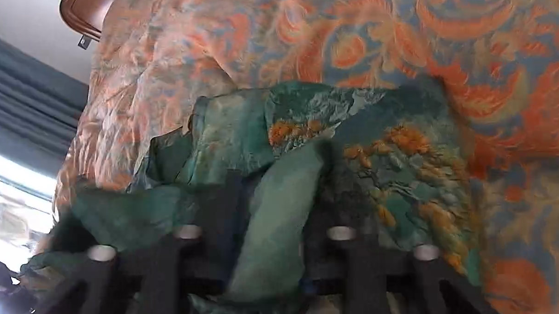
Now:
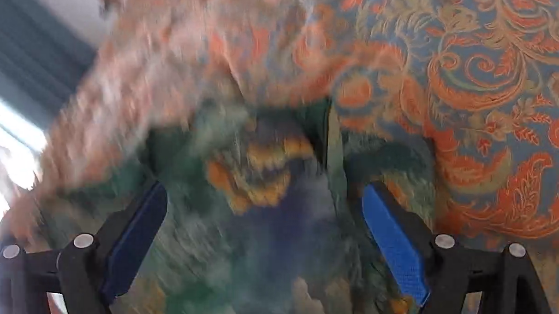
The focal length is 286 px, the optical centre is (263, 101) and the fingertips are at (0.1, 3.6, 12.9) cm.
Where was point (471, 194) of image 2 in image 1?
[495, 123]
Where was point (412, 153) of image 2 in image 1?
[423, 94]
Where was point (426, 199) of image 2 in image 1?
[451, 139]
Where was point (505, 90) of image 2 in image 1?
[500, 9]
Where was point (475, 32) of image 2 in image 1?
out of view
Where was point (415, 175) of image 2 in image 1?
[433, 116]
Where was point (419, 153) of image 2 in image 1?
[431, 92]
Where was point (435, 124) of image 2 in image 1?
[438, 61]
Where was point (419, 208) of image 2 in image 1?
[446, 149]
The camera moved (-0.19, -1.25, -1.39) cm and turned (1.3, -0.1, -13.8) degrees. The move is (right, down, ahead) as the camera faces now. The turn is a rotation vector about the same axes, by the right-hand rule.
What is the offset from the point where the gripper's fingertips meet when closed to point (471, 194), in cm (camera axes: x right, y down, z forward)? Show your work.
In image 1: (495, 123)
Lens distortion: too large to triangulate
Estimated depth ≈ 15.7 cm
Right of the camera ≈ 15.0 cm
Down from the camera ≈ 6.7 cm
From the fingertips = (right, down, depth) - fingertips = (15.0, 6.7, 15.7) - (0.1, 3.6, 12.9) = (14.9, 3.1, 2.8) cm
Between the fingers? no
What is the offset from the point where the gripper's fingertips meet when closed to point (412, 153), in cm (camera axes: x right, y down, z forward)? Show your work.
In image 1: (423, 94)
Lens distortion: too large to triangulate
Estimated depth ≈ 19.5 cm
Right of the camera ≈ 11.4 cm
Down from the camera ≈ 4.0 cm
From the fingertips = (right, down, depth) - fingertips = (11.4, 4.0, 19.5) - (0.1, 3.6, 12.9) = (11.3, 0.4, 6.6) cm
Between the fingers? no
